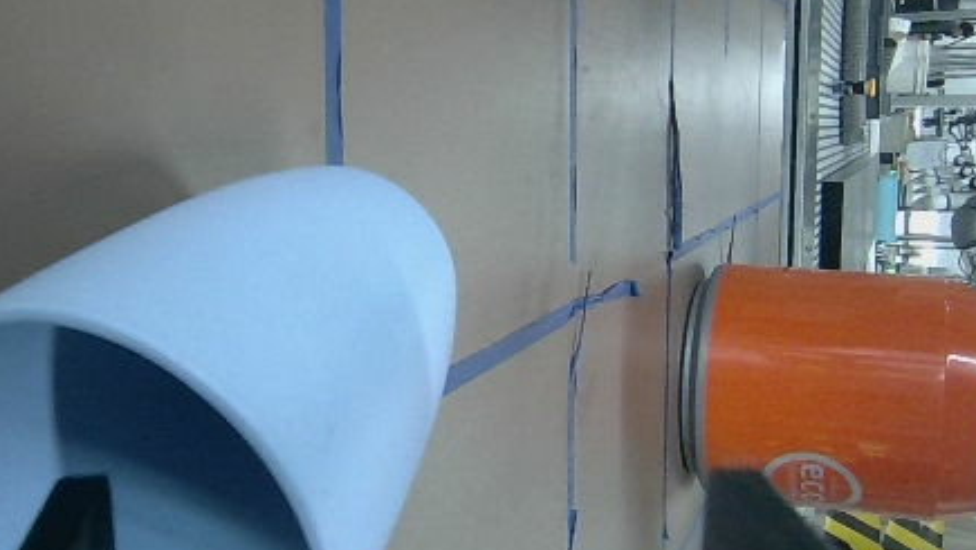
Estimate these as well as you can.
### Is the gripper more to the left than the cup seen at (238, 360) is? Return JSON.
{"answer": false}

